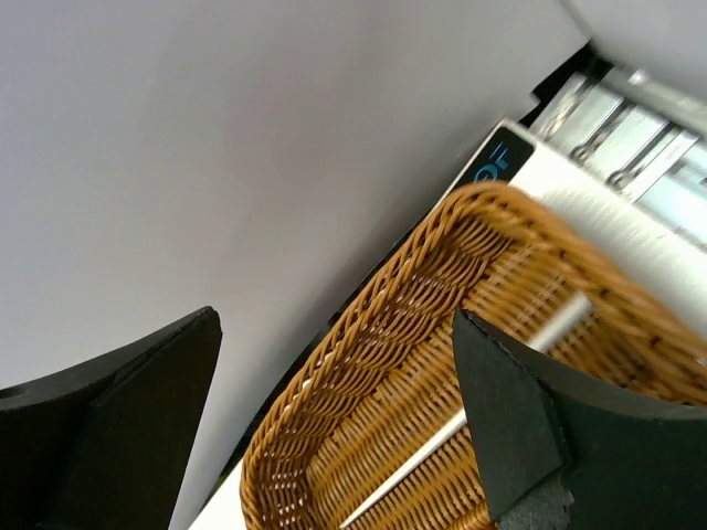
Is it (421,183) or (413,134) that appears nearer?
(413,134)

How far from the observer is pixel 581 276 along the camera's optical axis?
0.173 metres

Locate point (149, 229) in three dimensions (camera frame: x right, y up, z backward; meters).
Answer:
(-0.117, 0.024, -0.248)

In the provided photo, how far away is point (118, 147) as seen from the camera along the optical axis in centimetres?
20.9

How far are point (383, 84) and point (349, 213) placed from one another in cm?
9.2

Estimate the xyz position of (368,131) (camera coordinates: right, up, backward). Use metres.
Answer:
(0.009, 0.086, -0.266)

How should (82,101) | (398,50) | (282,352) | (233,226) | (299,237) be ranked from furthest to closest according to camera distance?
(282,352) → (299,237) → (233,226) → (398,50) → (82,101)

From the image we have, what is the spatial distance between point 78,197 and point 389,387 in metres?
0.217

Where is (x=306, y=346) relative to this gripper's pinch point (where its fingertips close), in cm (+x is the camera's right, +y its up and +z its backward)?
(-3.7, -5.2, -25.2)

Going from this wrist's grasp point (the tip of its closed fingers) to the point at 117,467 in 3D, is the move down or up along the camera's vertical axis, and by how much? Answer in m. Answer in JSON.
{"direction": "down", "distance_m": 0.023}

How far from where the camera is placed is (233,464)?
504 mm

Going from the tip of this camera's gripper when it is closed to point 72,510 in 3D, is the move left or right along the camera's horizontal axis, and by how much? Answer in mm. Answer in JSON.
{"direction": "left", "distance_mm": 42}

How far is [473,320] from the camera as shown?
0.429 ft

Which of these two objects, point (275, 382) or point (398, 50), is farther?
point (275, 382)

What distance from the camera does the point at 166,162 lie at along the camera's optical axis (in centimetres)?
22.5

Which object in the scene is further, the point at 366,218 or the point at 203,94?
the point at 366,218

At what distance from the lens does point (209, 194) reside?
0.818 feet

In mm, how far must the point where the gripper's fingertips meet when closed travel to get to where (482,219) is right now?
111

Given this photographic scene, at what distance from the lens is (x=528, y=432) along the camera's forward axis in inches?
3.40

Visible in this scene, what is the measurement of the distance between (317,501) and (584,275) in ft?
0.855

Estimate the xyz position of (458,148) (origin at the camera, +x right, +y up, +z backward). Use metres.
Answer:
(0.074, 0.087, -0.306)

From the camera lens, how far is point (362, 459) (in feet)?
0.987

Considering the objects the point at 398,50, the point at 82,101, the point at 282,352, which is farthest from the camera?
the point at 282,352

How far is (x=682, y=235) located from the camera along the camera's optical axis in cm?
20.2

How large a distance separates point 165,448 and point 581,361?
191 mm

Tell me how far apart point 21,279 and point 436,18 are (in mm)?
267

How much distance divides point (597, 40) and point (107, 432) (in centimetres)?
30.7
